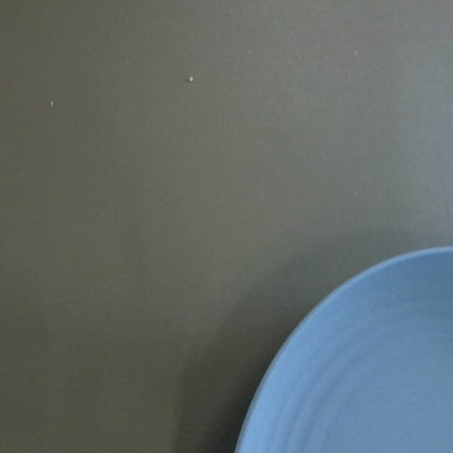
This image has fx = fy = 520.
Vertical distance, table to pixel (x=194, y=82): 0.0 centimetres
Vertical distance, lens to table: 23.0 centimetres
